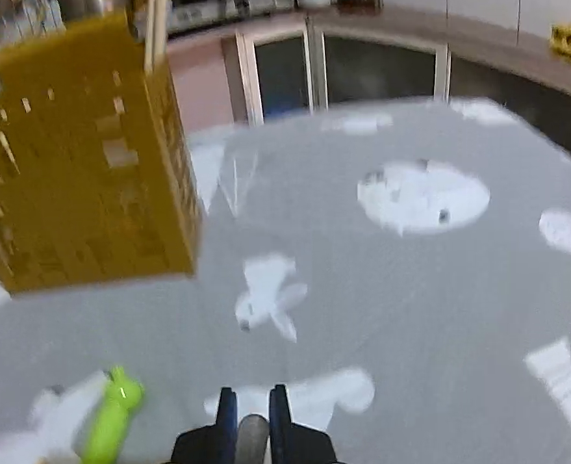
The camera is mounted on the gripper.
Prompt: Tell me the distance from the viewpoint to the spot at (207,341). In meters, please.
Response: 0.206

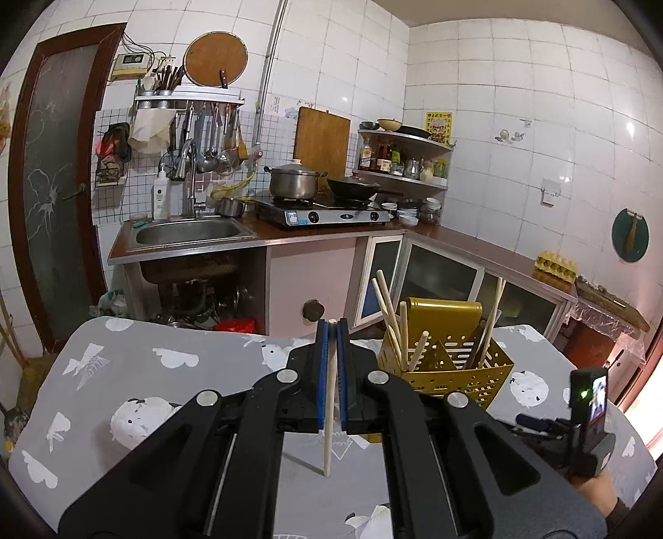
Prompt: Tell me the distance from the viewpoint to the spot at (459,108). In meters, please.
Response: 1.573

